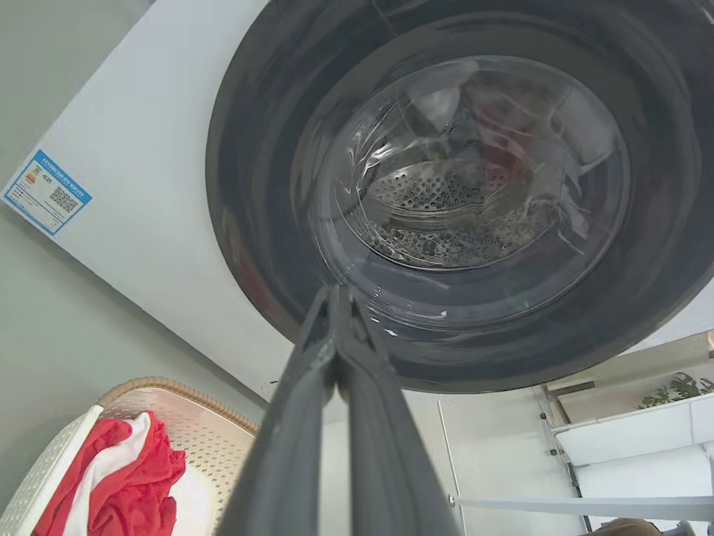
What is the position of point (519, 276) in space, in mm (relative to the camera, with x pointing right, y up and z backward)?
(186, -10, -431)

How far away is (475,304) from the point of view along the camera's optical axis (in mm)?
452

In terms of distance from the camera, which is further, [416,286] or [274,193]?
[416,286]

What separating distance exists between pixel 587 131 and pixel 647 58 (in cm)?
7.0

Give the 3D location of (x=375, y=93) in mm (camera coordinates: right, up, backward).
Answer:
(15, 142, -294)

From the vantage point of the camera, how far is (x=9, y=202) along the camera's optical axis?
0.387 meters

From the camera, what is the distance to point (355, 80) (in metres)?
0.278

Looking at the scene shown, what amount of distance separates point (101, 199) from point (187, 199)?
0.102 m

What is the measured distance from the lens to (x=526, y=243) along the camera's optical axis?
0.415 m

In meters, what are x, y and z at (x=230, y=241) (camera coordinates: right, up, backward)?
(-0.124, 0.026, -0.351)

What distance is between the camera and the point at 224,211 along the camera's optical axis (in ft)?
1.087

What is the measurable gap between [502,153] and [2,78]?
66.7 centimetres

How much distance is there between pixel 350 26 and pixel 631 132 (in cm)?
23.2

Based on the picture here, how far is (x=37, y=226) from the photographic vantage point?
40.8 cm

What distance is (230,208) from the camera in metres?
0.330

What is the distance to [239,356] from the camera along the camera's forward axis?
544 mm

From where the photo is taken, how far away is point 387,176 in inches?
15.05

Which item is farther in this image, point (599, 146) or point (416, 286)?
point (416, 286)

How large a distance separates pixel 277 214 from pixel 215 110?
10.7cm

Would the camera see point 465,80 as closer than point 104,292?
Yes

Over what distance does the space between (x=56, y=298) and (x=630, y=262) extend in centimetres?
63.8
